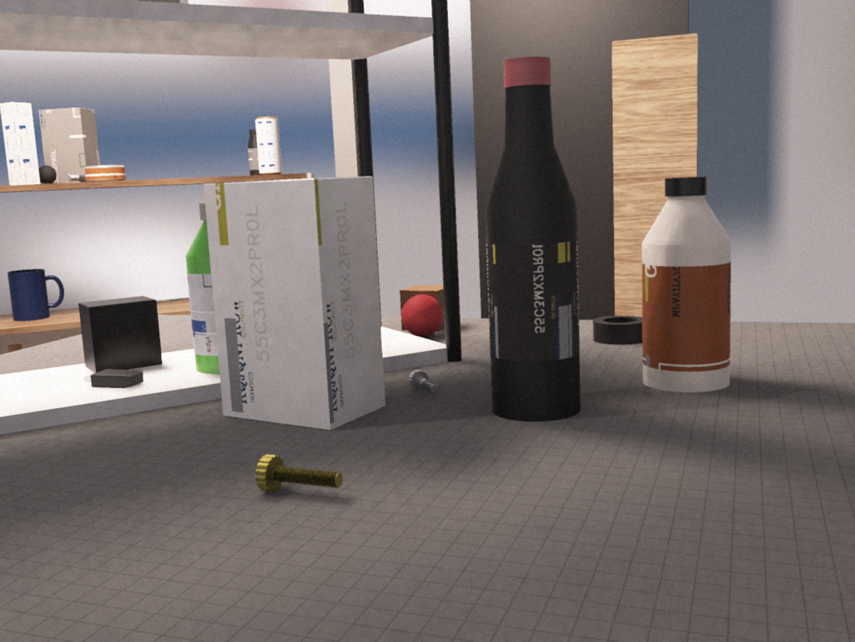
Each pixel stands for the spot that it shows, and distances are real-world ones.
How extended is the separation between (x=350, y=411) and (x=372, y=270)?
0.320 ft

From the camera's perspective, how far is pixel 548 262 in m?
0.552

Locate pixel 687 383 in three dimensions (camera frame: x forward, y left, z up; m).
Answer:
(0.623, -0.185, -0.045)

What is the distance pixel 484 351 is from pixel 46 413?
0.375 m

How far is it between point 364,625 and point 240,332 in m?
0.314

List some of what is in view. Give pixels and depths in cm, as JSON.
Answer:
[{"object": "bottle", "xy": [532, 260], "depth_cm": 55.1}]

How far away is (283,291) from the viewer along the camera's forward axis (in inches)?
22.40

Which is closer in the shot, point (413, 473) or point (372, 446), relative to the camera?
point (413, 473)

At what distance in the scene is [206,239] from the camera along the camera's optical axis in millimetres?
691

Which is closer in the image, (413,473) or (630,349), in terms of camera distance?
(413,473)

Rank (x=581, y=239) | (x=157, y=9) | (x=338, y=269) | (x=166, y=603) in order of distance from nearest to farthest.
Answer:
(x=166, y=603)
(x=338, y=269)
(x=157, y=9)
(x=581, y=239)

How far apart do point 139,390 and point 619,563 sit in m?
0.421

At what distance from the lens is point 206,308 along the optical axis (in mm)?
692

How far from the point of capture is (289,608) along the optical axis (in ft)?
1.091

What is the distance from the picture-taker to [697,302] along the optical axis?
2.010 ft

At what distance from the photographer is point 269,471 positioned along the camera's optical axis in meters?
0.454

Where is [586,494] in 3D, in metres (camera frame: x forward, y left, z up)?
(0.435, -0.079, -0.087)

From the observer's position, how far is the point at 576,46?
2.744 m
